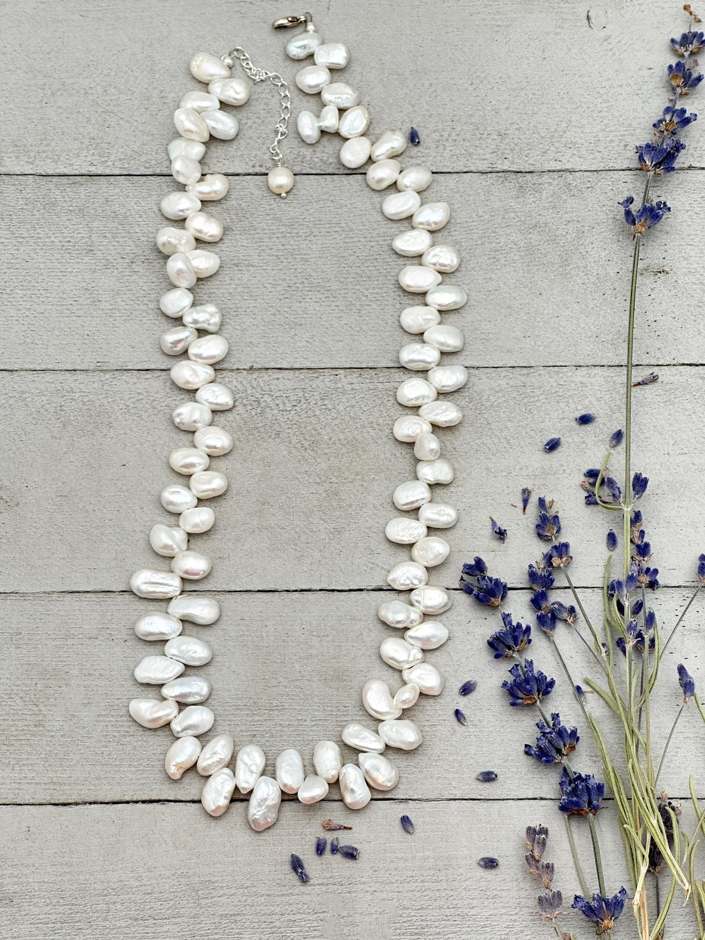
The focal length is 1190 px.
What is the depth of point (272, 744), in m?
0.309
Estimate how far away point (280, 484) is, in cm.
32.4
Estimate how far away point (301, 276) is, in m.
0.334
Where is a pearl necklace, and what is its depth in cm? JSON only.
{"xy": [220, 442], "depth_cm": 32.2}
